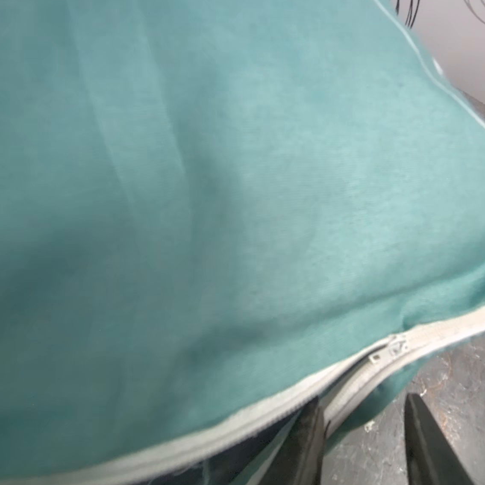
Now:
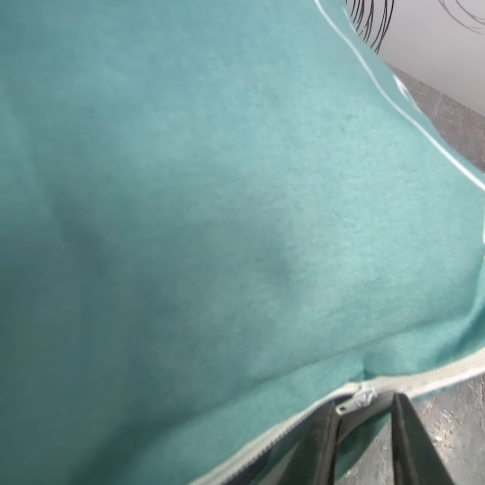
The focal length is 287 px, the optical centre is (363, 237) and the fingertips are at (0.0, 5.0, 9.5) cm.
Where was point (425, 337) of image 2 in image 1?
[459, 284]
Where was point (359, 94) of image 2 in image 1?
[408, 67]
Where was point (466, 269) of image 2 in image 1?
out of view
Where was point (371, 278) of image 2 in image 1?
[419, 223]
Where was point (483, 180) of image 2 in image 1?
out of view
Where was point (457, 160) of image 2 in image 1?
out of view
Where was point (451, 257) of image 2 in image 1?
[484, 213]
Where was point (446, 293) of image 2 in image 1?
[478, 246]
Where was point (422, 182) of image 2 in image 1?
[462, 145]
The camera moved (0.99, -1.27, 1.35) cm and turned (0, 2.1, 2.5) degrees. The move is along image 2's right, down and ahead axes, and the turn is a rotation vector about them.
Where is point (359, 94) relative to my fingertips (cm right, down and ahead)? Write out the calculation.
Same point in image 1: (408, 67)
Lens distortion: small
Without the rotation = (408, 67) rotated by (0, -2.1, -2.5) degrees = (390, 66)
Parallax in x = 390 - 359 = 31 px
Pixels from centre = 390 - 363 = 27 px
Depth = (focal length * move right - pixels from centre * move ahead) / parallax = (287 * 0.99 - 27 * 1.35) / 31 = (284.13 - 36.45) / 31 = 247.68 / 31 = 8.0 cm
Right of the camera ~ -0.1 cm
Down from the camera ~ -3.7 cm
From the fingertips = (right, down, depth) - fingertips = (-0.1, -3.7, 8.0) - (0.0, 5.0, 9.5) = (-0.1, -8.7, -1.5) cm
Between the fingers? no
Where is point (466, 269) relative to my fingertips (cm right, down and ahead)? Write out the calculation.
Same point in image 1: out of view, so can't triangulate
Depth by eye ~ 9.0 cm
Right of the camera = (x - centre x) * depth / focal length = (466 - 363) * 9.0 / 287 = 3.2 cm
Down from the camera = (y - centre y) * depth / focal length = (269 - 237) * 9.0 / 287 = 1.0 cm
From the fingertips = (right, down, depth) - fingertips = (3.2, 1.0, 9.0) - (0.0, 5.0, 9.5) = (3.2, -4.0, -0.5) cm
Between the fingers? no
